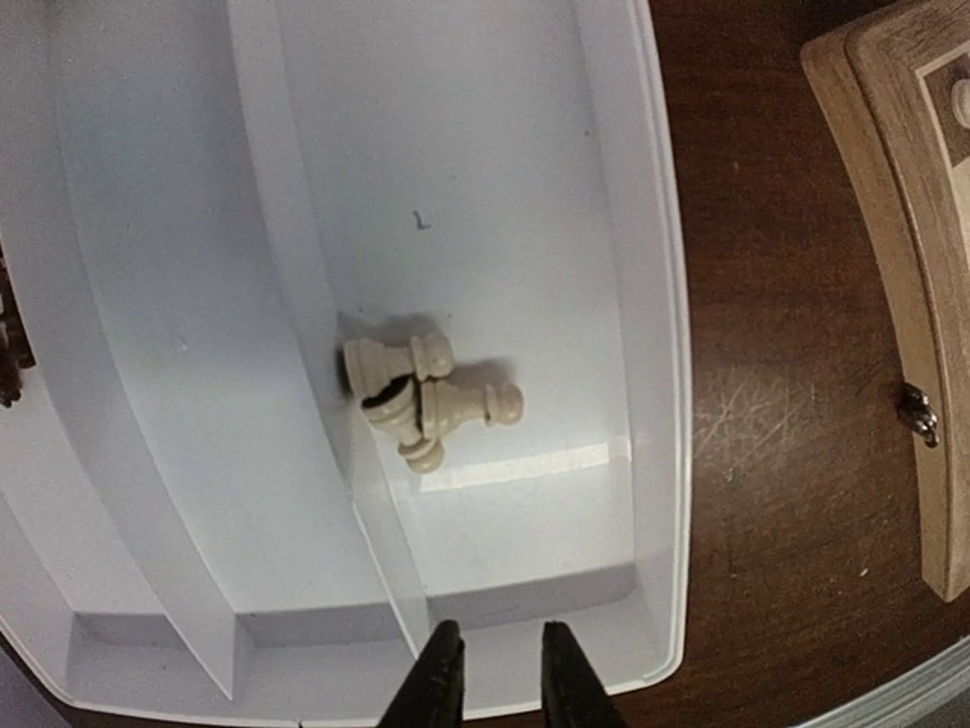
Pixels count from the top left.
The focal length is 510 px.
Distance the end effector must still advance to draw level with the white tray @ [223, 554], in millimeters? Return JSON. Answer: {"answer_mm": 56}
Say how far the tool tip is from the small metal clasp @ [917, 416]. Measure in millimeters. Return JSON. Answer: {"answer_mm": 181}
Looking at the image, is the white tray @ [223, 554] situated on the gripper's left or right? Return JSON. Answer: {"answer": "left"}
